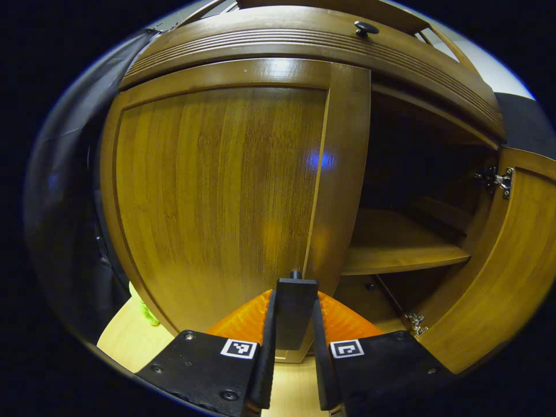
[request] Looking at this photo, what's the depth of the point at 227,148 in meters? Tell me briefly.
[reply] Somewhere near 0.124 m.
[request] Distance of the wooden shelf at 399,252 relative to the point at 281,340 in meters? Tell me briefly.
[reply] Roughly 0.186 m.
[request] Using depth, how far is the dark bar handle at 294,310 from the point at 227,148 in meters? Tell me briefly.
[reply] ~0.140 m
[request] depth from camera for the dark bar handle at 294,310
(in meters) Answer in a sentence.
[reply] The dark bar handle at 294,310 sits about 0.114 m away.
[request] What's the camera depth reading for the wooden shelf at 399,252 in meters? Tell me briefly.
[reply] Close to 0.198 m.
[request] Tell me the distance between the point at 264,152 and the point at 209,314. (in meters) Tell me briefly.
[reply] Straight line: 0.227 m.
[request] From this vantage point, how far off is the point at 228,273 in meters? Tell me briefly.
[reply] About 0.164 m from the camera.
